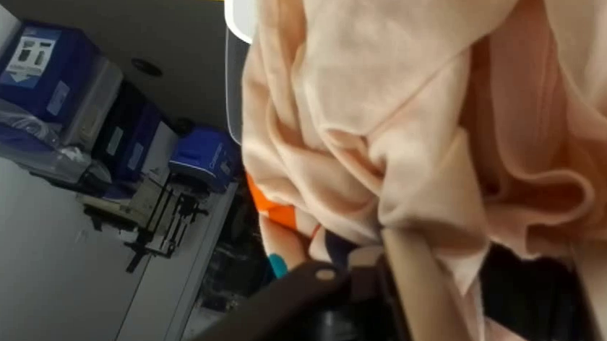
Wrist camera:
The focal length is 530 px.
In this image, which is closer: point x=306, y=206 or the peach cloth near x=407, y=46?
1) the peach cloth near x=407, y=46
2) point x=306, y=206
1

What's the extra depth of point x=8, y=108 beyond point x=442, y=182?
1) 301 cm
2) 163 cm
1

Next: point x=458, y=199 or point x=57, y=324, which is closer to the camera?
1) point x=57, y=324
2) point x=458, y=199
2

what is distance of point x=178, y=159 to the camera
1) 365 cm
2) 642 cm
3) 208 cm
1

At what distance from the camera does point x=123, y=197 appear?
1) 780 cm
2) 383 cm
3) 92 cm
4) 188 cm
2

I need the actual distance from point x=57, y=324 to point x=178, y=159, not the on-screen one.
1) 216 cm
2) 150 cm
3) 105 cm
2

